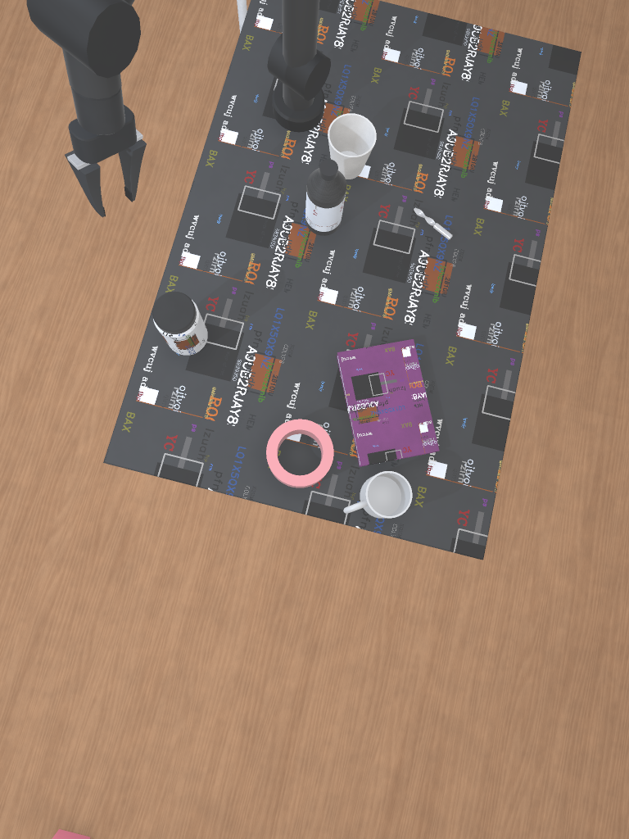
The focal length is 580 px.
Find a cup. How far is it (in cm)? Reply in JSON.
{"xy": [350, 142], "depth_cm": 108.1}
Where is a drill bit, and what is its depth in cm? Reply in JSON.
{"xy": [433, 224], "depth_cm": 107.8}
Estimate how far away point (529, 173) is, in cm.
111.4
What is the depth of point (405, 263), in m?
1.071
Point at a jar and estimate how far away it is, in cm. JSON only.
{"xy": [179, 323], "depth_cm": 90.2}
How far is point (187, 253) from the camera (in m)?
1.057
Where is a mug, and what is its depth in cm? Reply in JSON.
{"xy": [384, 496], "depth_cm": 99.2}
